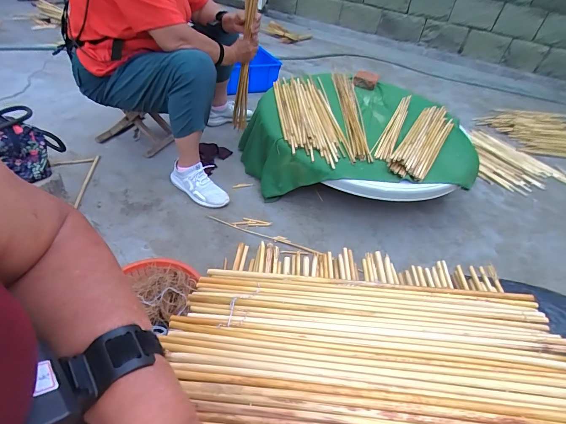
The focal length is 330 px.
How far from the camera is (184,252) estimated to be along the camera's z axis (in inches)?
40.83

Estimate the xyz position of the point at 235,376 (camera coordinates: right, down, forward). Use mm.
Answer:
(-47, 162, 322)

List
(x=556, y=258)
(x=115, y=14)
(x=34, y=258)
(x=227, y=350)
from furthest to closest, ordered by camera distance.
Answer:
(x=556, y=258), (x=115, y=14), (x=227, y=350), (x=34, y=258)

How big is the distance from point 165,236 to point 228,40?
82.0 centimetres

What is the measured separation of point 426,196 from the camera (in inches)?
46.24

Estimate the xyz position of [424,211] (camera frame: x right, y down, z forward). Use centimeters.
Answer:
(60.1, -0.1, 140.0)

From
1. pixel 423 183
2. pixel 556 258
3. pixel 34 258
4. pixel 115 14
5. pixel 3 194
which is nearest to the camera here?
pixel 3 194

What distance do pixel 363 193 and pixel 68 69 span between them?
176.0cm

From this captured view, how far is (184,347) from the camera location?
0.341 meters

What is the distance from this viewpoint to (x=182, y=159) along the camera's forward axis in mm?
1273

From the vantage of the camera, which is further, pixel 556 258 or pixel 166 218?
pixel 556 258

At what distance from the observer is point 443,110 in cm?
155.2

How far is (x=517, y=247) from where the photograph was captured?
4.393 feet

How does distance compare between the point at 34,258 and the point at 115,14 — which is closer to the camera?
the point at 34,258

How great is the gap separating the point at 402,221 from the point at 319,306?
1.045m

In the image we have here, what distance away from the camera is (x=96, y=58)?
3.467ft

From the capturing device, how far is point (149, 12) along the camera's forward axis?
0.965 m

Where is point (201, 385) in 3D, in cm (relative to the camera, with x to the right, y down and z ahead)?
(-7.8, 16.6, 31.4)

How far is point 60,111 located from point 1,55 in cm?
105.5

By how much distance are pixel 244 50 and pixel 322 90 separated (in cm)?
48.7

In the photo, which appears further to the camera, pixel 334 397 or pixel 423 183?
pixel 423 183

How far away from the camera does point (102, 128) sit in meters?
1.429

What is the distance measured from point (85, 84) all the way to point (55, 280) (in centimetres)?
112.2
